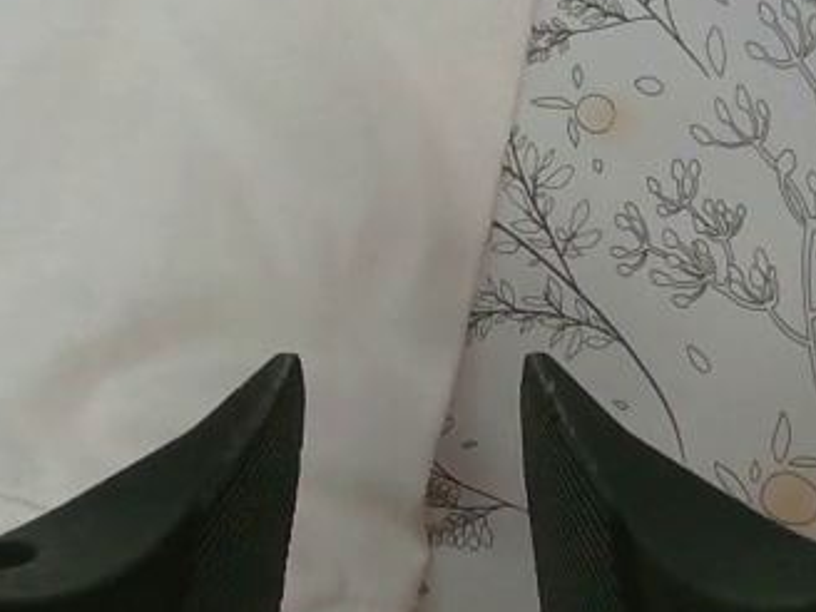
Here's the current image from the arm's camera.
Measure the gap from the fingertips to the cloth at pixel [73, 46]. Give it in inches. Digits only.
5
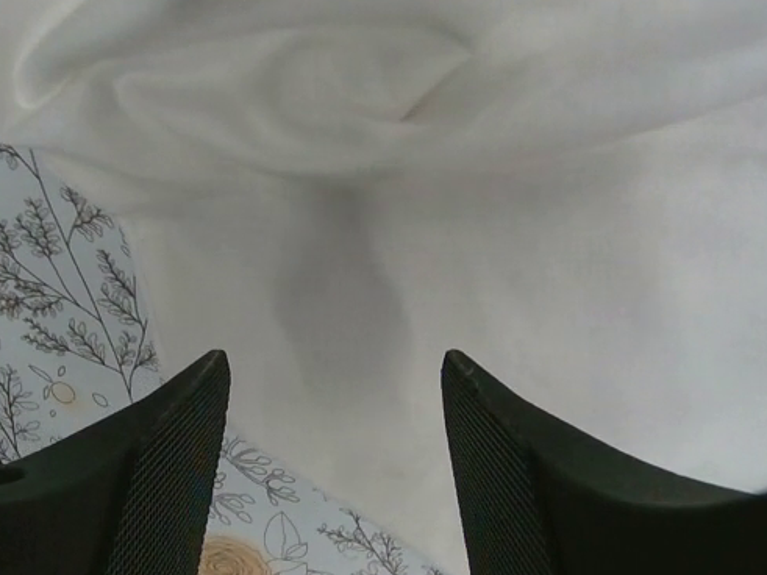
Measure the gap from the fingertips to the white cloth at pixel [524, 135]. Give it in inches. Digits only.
3
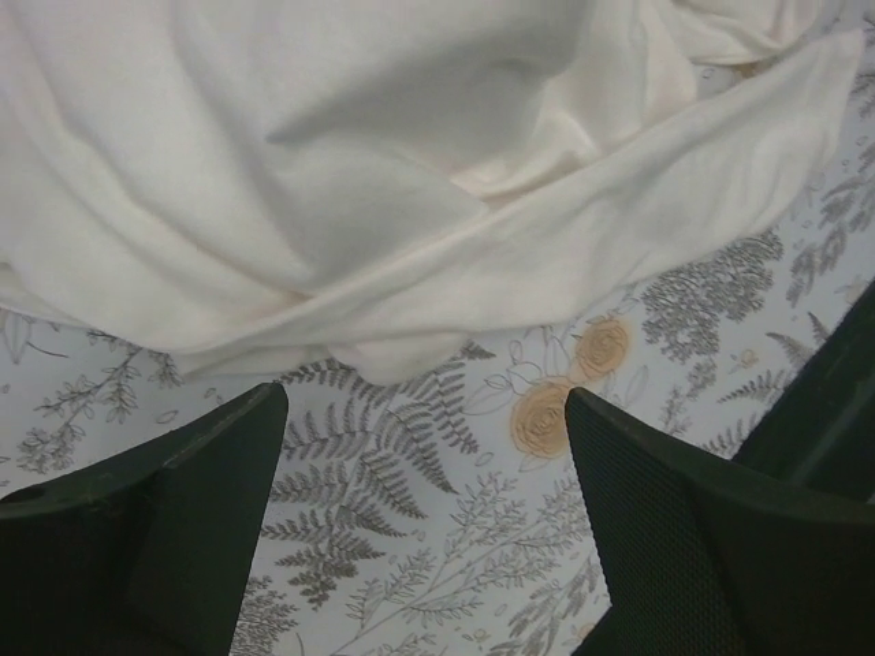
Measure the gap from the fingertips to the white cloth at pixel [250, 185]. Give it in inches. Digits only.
3
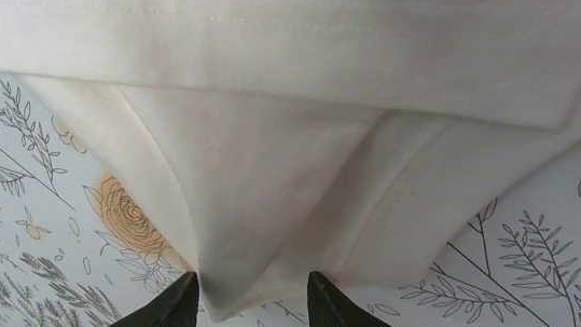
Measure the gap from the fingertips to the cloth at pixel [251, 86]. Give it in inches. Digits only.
3
